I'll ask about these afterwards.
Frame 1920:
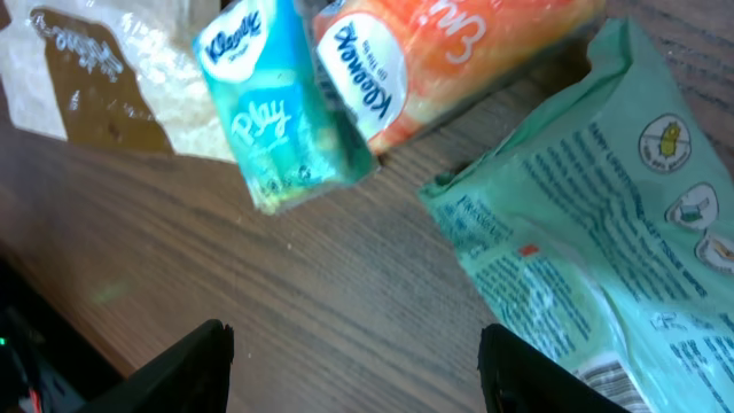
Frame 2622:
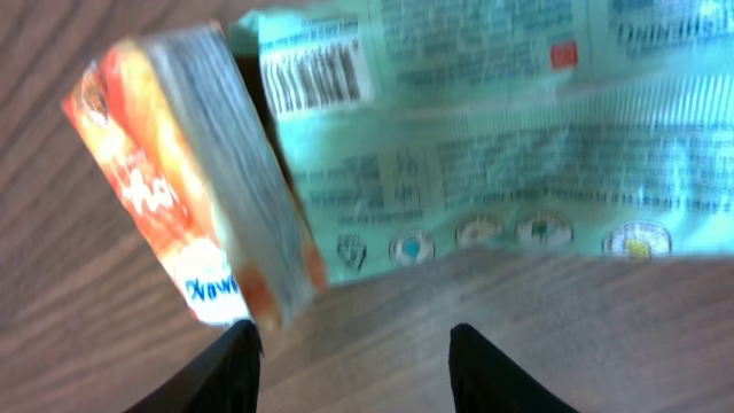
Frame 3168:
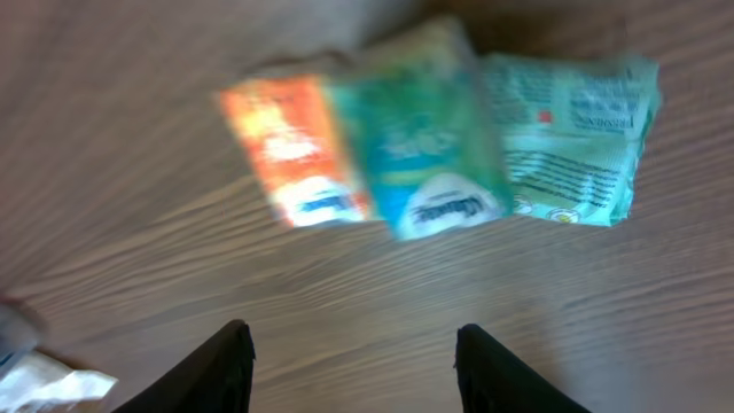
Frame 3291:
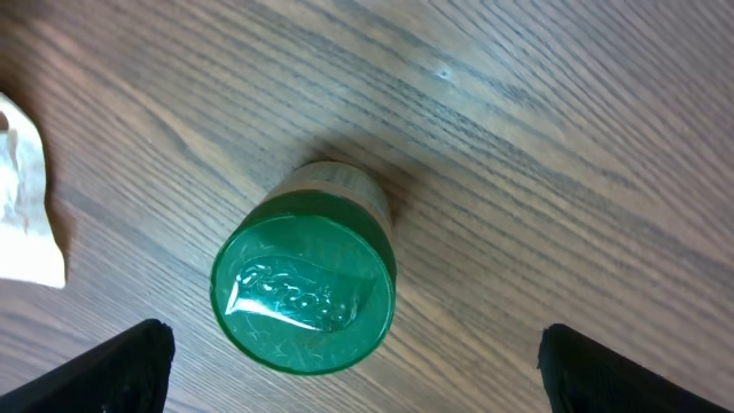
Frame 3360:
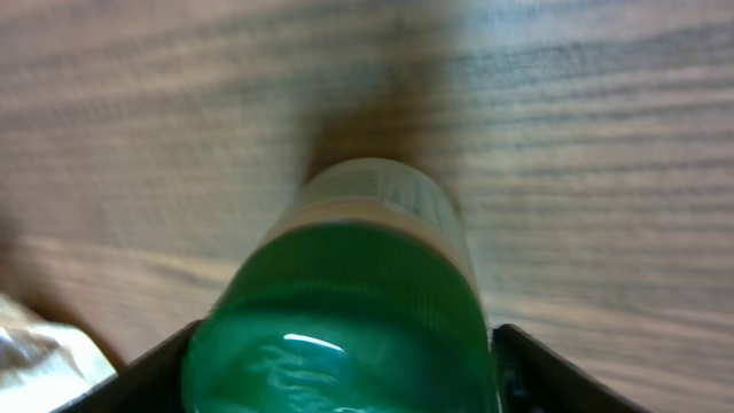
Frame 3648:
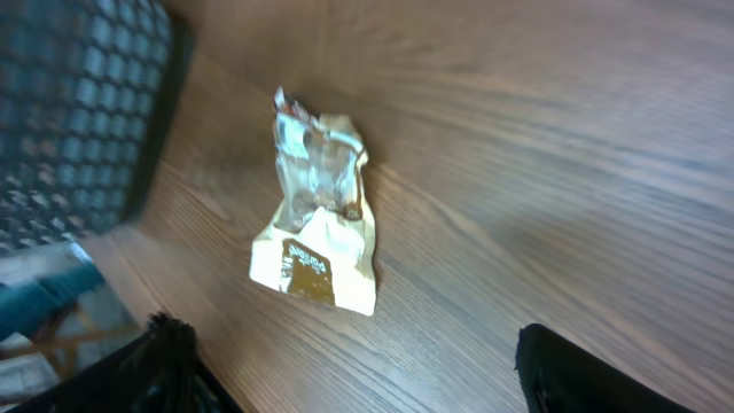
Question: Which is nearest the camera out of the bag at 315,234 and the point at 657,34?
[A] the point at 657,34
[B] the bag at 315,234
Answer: A

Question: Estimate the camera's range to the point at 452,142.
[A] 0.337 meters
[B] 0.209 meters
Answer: A

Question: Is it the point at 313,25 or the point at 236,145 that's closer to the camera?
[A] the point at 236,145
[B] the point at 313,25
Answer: B

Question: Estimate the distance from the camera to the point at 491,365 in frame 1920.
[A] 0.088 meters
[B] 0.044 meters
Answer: A

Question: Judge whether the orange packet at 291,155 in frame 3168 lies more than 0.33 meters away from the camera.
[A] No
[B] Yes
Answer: A

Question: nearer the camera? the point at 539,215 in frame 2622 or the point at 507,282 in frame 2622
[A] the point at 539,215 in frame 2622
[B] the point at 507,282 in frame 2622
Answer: A

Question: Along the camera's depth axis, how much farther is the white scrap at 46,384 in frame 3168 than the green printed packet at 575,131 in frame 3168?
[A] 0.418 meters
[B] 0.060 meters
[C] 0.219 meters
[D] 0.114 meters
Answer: C

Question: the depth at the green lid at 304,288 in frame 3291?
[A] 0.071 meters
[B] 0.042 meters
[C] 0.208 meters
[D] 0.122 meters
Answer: D

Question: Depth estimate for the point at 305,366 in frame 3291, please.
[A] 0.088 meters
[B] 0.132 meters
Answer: B

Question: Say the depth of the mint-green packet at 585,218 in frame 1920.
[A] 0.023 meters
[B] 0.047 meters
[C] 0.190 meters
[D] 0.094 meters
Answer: D

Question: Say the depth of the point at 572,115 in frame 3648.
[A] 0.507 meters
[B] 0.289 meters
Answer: B

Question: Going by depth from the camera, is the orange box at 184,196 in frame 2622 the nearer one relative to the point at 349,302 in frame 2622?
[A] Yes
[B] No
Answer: A

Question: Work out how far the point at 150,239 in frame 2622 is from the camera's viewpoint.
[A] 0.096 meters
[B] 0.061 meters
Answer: A

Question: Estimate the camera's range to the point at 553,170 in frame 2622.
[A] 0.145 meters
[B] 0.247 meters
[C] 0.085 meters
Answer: C

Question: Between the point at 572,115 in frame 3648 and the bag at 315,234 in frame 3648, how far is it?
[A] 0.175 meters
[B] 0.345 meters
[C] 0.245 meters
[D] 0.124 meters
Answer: C

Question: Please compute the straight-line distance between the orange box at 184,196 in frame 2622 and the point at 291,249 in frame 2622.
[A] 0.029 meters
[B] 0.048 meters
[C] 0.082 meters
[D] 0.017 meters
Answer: A

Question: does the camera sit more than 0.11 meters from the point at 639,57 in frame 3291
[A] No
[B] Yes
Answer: B

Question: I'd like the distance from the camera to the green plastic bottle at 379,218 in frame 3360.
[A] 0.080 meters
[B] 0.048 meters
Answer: A

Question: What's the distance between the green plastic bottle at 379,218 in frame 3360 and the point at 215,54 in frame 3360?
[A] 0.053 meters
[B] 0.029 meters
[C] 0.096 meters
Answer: C

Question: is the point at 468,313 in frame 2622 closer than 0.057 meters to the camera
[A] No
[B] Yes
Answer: A

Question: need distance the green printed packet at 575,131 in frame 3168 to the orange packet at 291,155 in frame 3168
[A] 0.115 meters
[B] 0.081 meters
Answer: A

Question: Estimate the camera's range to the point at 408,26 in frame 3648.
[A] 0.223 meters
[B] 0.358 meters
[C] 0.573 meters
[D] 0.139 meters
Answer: B

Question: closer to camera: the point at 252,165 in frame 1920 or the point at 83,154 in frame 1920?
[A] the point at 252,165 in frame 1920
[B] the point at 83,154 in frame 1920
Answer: A

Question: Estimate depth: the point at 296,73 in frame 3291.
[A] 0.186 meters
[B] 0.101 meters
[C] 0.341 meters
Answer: A

